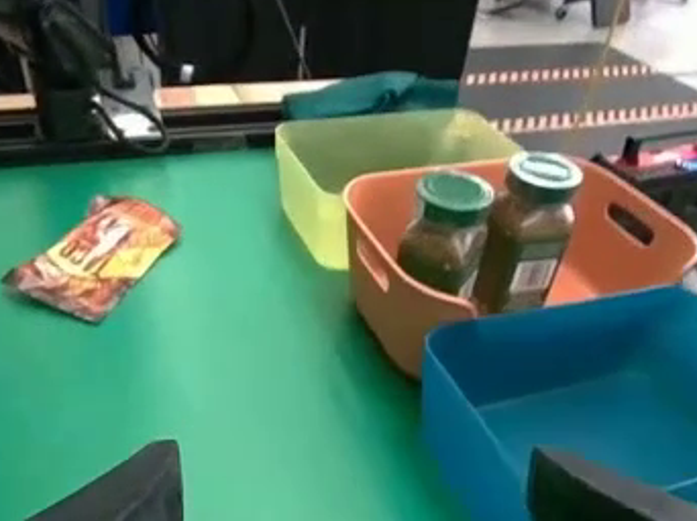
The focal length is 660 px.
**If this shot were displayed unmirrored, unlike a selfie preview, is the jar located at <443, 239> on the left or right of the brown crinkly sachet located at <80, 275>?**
Right.

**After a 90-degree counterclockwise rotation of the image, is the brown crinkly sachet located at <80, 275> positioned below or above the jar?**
Below.

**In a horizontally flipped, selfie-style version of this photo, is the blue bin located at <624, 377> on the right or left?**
Left.

